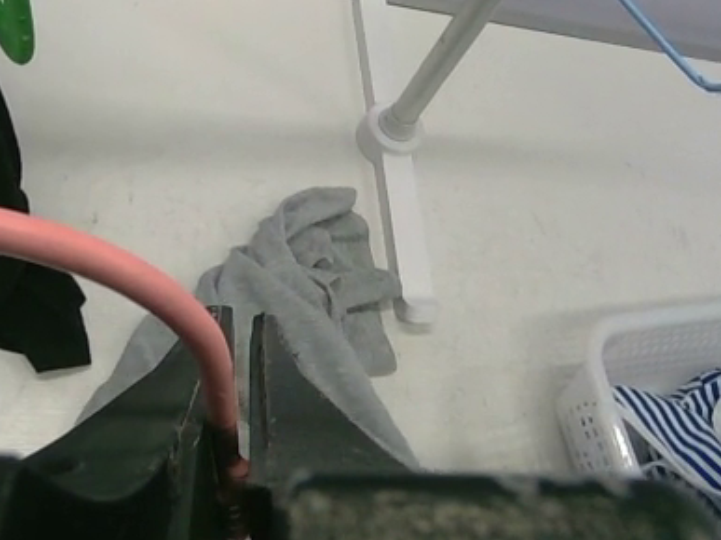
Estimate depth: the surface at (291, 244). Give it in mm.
570mm
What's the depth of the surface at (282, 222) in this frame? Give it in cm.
56.5cm
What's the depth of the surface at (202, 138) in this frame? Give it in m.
0.620m
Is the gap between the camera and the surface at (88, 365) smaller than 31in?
yep
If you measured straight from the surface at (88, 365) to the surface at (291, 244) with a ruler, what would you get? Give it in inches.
7.0in
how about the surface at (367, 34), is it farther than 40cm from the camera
yep
